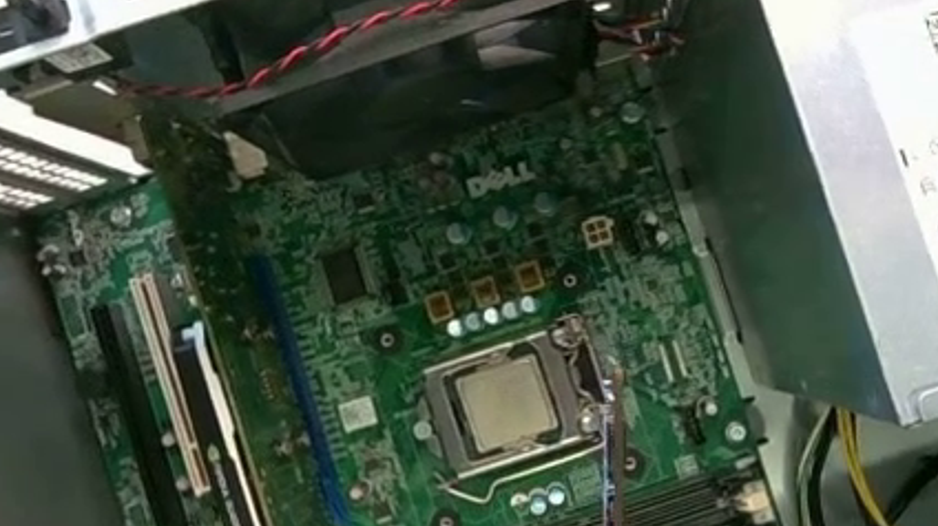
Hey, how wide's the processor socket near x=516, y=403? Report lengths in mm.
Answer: 65 millimetres.
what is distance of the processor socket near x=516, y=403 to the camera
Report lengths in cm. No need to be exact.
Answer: 34 centimetres.
